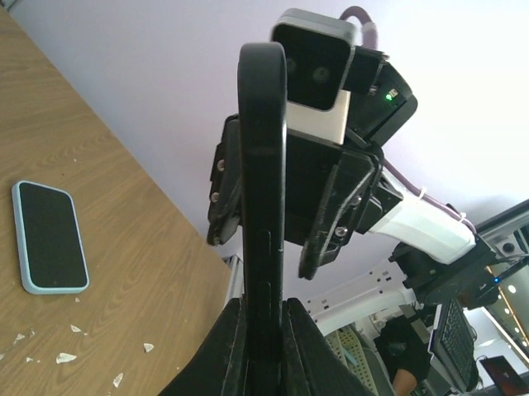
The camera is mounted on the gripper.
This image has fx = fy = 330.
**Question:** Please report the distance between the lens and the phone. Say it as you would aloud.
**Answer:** Thirty-eight centimetres

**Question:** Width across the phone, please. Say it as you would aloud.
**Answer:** Eight centimetres

